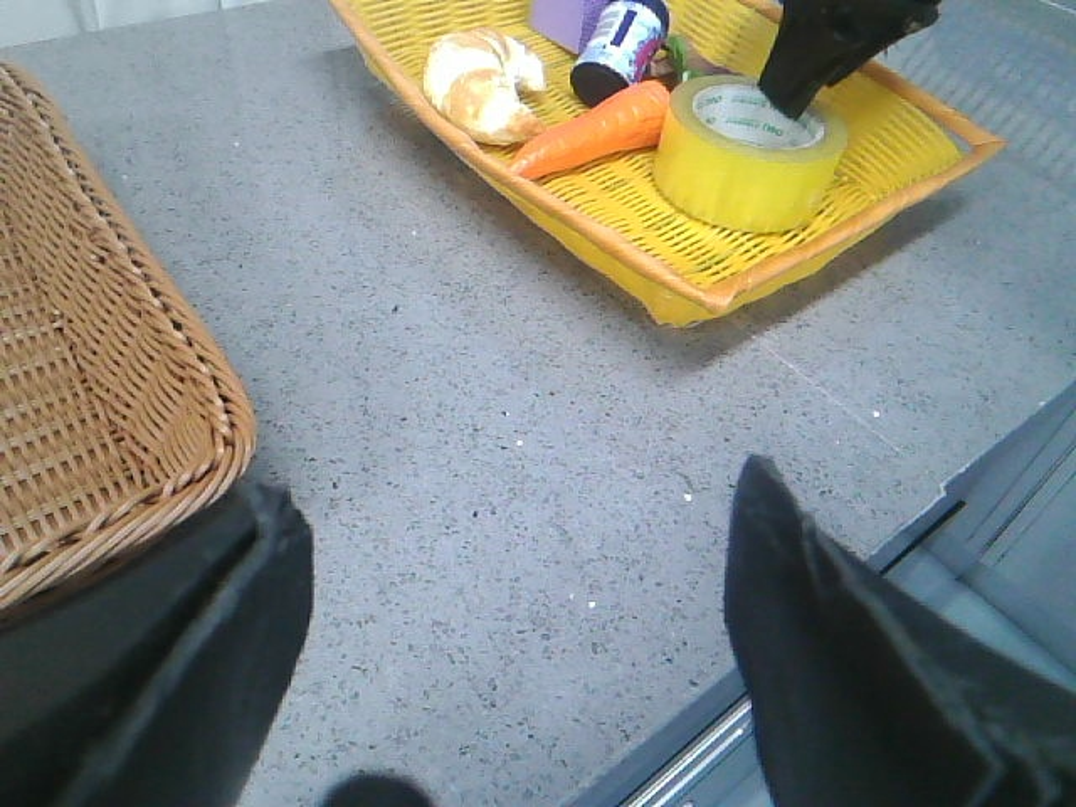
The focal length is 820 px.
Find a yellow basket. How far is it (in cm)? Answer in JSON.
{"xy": [675, 286], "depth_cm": 38.6}
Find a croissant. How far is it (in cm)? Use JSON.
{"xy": [481, 86], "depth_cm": 51.5}
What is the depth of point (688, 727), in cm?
30.3
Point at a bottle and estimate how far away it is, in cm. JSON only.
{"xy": [614, 29], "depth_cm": 56.9}
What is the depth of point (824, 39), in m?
0.46
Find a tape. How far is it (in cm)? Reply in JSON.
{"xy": [752, 152], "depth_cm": 47.1}
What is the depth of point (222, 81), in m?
0.59
